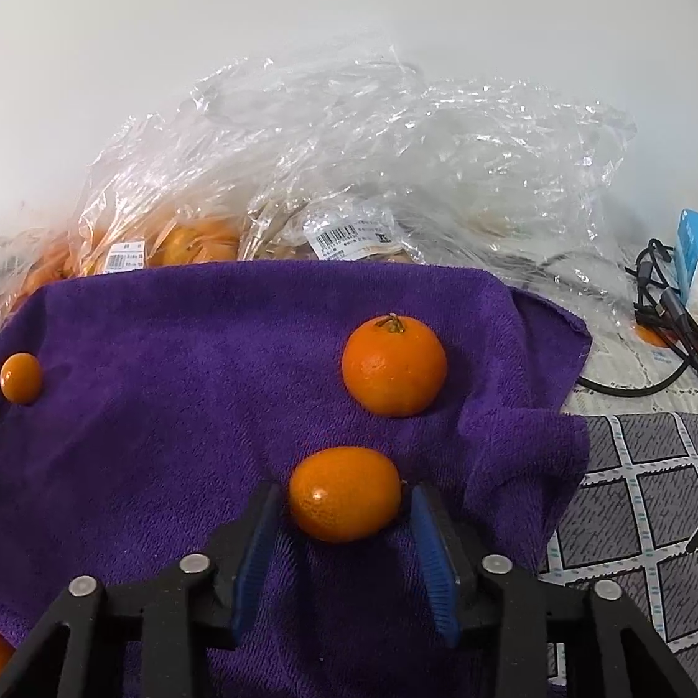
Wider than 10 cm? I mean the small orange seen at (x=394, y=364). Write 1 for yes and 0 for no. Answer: 0
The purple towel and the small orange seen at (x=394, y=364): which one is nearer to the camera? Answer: The small orange.
